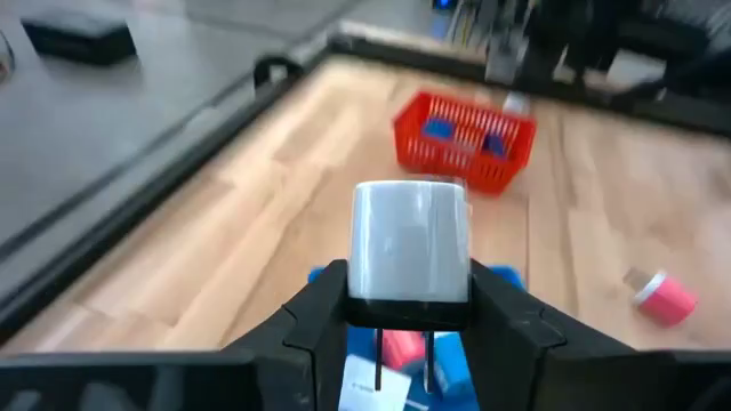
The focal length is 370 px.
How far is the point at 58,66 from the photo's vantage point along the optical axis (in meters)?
2.242

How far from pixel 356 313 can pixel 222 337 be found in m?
0.233

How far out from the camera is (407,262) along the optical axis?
0.268 ft

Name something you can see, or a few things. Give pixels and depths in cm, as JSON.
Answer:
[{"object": "white block", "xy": [410, 242], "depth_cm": 8.2}]

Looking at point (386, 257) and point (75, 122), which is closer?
point (386, 257)

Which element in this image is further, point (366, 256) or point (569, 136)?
point (569, 136)

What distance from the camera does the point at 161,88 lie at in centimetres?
216.9

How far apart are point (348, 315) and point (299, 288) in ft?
0.784

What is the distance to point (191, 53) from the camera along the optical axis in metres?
2.538

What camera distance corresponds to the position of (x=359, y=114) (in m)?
0.531

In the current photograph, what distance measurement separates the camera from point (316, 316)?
0.228 ft

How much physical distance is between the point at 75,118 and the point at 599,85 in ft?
7.531

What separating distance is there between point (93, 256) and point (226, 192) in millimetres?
130

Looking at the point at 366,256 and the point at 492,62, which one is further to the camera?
the point at 492,62

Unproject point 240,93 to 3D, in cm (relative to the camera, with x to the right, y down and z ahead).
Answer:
(-77.1, -69.6, 221.5)

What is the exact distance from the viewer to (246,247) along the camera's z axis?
342 mm

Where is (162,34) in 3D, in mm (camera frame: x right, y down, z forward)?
(-1522, -1286, 2703)

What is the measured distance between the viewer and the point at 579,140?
1.746 ft
